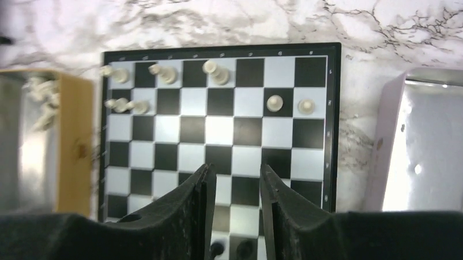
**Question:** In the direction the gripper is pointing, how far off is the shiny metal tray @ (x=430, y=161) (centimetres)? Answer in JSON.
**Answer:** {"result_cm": 5.9}

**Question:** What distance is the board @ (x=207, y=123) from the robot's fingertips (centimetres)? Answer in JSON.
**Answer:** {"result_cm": 14.0}

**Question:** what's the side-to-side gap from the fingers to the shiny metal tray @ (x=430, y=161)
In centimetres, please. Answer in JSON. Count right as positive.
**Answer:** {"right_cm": 19.0}

